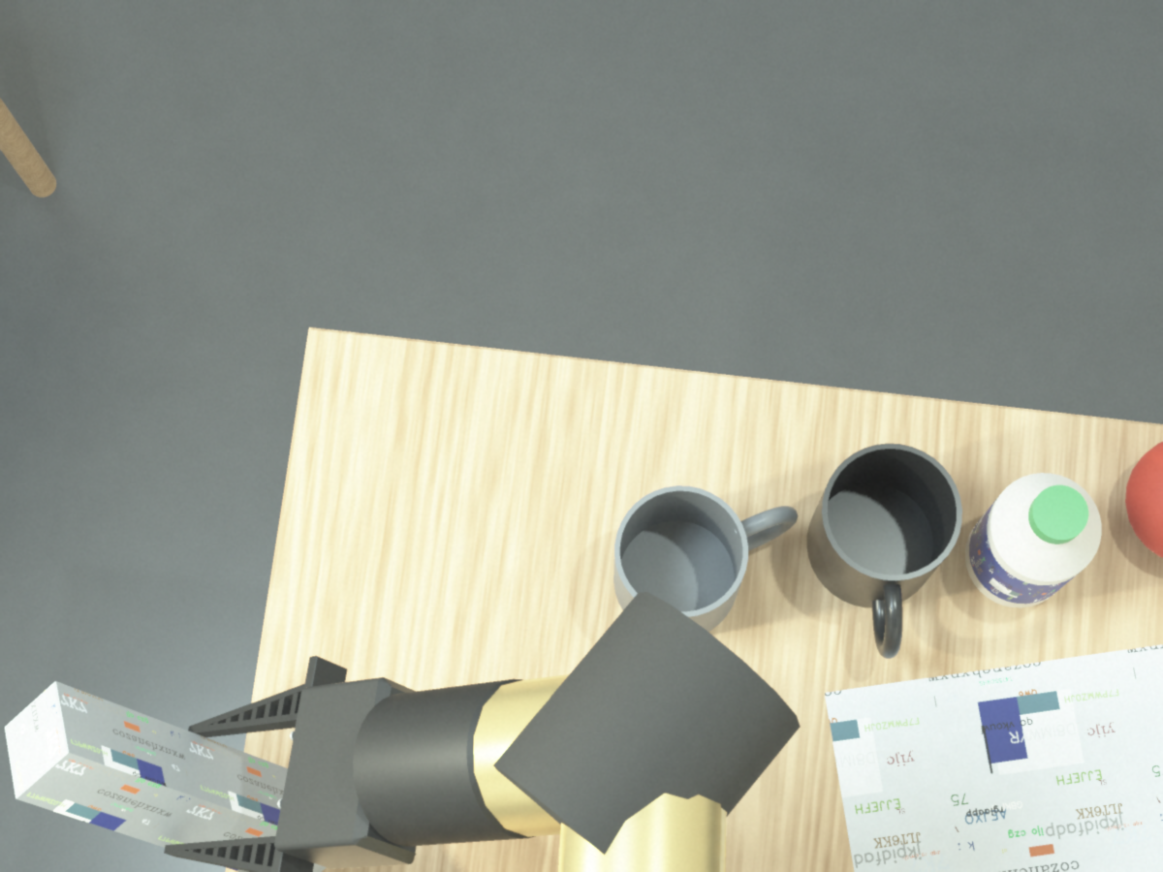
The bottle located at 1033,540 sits 1.2 m from the camera.
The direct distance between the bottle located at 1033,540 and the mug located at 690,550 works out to 0.2 m.
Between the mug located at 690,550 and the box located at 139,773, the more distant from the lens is the mug.
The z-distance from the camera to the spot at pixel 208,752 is 1.2 m.
